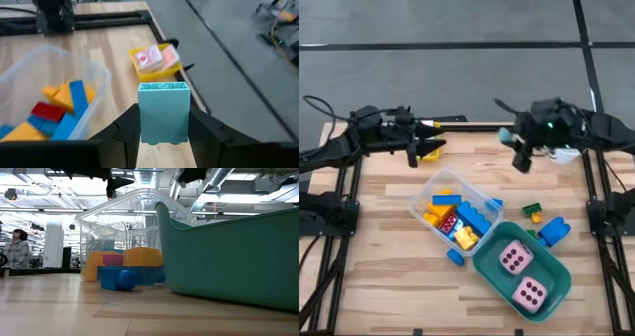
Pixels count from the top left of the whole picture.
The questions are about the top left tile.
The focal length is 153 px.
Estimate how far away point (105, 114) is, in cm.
43.4
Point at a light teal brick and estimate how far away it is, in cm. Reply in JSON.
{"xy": [164, 111], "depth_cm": 9.5}
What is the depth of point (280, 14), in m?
2.410
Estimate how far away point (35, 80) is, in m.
0.452
